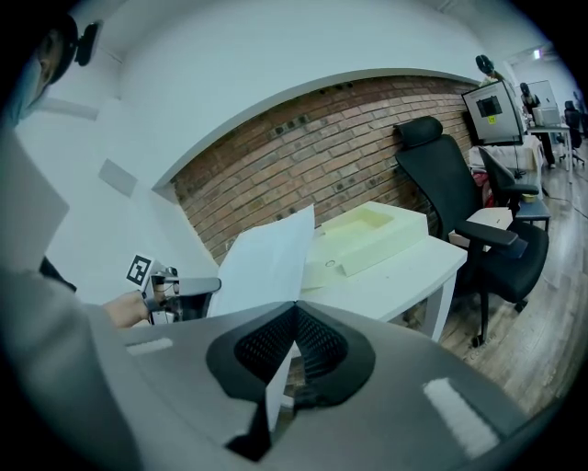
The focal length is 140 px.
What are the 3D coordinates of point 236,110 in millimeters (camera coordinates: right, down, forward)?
(-261, -540, 465)

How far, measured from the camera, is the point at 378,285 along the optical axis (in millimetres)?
246

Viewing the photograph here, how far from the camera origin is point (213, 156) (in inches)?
25.64

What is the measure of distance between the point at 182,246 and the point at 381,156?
4.047 feet

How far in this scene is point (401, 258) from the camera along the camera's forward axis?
0.27 meters

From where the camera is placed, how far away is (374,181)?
27.57 inches

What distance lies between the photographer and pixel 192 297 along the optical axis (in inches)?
8.63

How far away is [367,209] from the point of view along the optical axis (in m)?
0.49

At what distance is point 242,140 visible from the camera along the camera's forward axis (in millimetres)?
634

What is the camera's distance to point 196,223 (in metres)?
0.75

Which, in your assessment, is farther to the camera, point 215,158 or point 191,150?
point 215,158

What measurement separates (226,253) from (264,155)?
0.61 metres

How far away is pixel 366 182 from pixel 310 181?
31.2 cm

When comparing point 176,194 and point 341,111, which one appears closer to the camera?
point 341,111

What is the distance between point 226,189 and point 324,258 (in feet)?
2.09

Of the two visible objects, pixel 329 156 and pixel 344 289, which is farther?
pixel 329 156

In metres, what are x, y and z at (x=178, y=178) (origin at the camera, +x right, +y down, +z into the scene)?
(-0.723, -0.337, 0.674)

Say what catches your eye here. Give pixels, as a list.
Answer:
- sheet (267,258)
